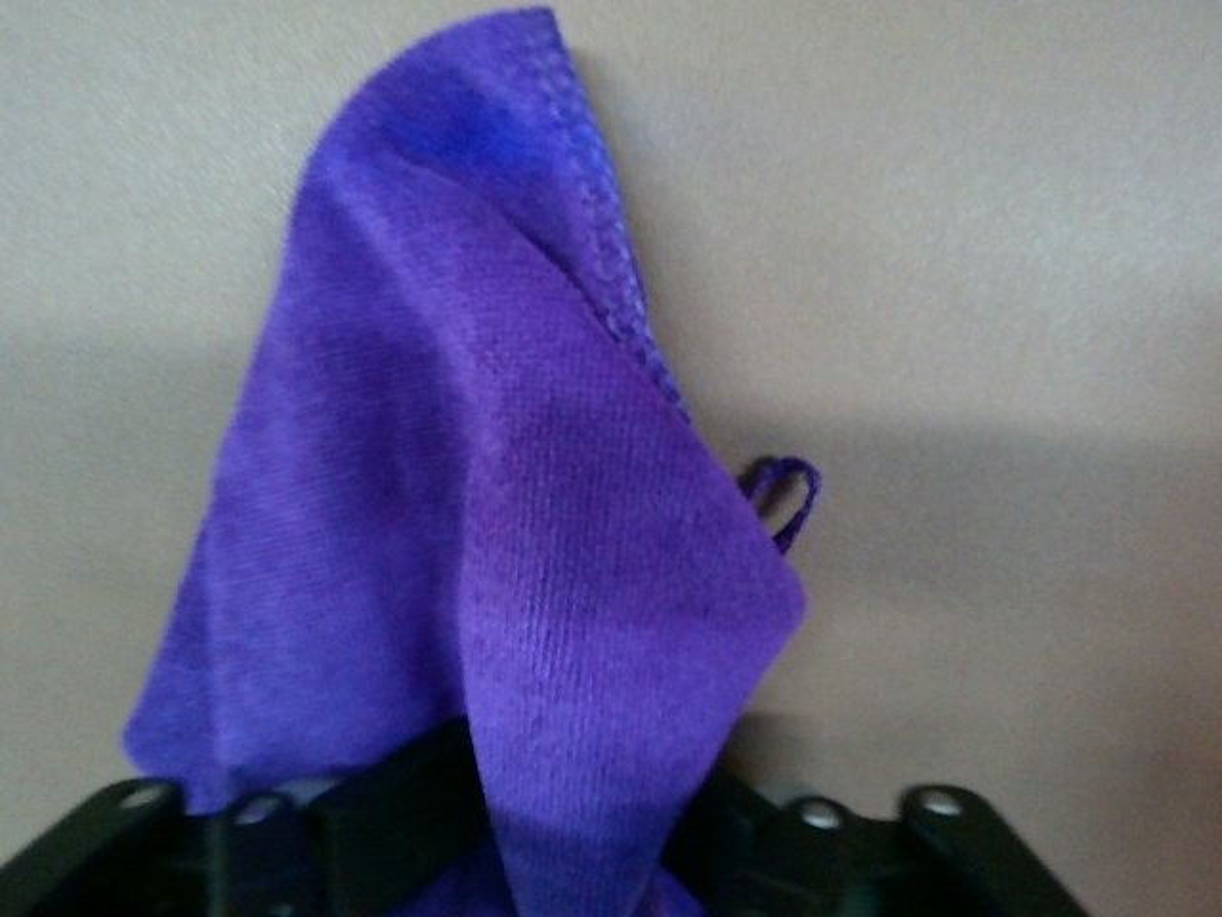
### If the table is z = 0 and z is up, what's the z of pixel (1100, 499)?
~0 mm.

